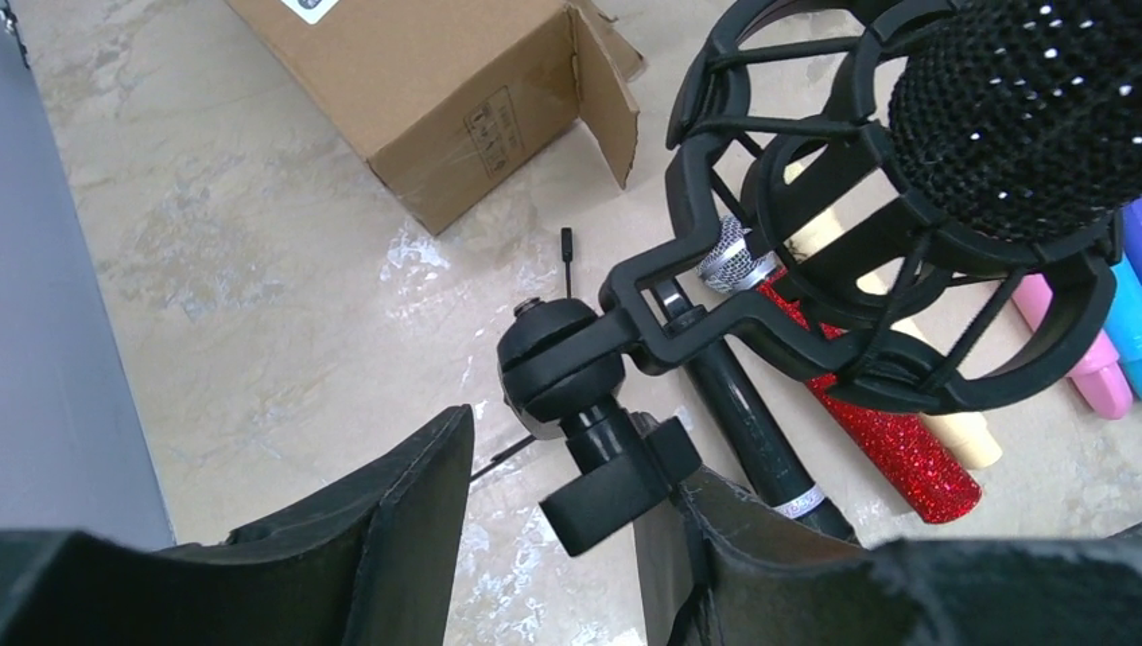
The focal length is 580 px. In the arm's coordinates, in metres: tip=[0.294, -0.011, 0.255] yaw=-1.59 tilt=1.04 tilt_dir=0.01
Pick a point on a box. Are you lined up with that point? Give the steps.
Box: pixel (450, 81)
Going straight down, the gripper lands at: (549, 421)
Offset right in the image ≈ -0.061 m
Offset up in the image ≈ 0.171 m
Image right, in the arm's axes = (cos(yaw), sin(yaw)) = (cos(-1.59), sin(-1.59)) = (-0.019, -1.000)
Image up, in the arm's axes = (-sin(yaw), cos(yaw)) = (1.000, -0.019)
Move = offset right × image right + offset up × image up = -0.061 × (-0.019, -1.000) + 0.171 × (1.000, -0.019) = (0.172, 0.058) m
Target = tip + move = (0.294, -0.011) + (0.172, 0.058) = (0.466, 0.047) m
Distance to move = √(0.172² + 0.058²) = 0.182 m
Lined up (within 0.02 m)? 0.182 ≥ 0.02, so no
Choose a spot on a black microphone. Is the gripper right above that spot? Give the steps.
Black microphone: pixel (787, 490)
Going straight down, the gripper lands at: (549, 421)
Offset right in the image ≈ 0.125 m
Offset up in the image ≈ -0.032 m
Image right, in the arm's axes = (cos(yaw), sin(yaw)) = (cos(-1.59), sin(-1.59)) = (-0.019, -1.000)
Image up, in the arm's axes = (-sin(yaw), cos(yaw)) = (1.000, -0.019)
Move = offset right × image right + offset up × image up = 0.125 × (-0.019, -1.000) + (-0.032) × (1.000, -0.019) = (-0.034, -0.124) m
Target = tip + move = (0.294, -0.011) + (-0.034, -0.124) = (0.260, -0.135) m
Distance to move = √((-0.034)² + (-0.124)²) = 0.129 m
Lined up (within 0.02 m)? 0.129 ≥ 0.02, so no
